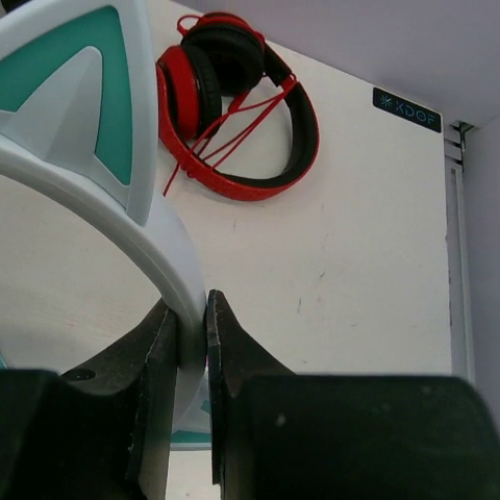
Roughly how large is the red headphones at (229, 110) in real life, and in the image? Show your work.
Real size ≈ 16.6 cm
Edge pixels: (181, 42), (285, 188)
Apparent size = sqrt((285 - 181)^2 + (188 - 42)^2) = 179 px
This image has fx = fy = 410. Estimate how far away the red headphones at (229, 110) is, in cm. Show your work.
Distance from the camera = focal length * real size / apparent size = 410 * 16.6 / 179 = 38.0 cm
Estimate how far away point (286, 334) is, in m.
0.397
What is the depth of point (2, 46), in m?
0.079
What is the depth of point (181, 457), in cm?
33.7
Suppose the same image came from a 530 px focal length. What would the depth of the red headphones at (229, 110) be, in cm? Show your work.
Distance from the camera = focal length * real size / apparent size = 530 * 16.6 / 179 = 49.2 cm
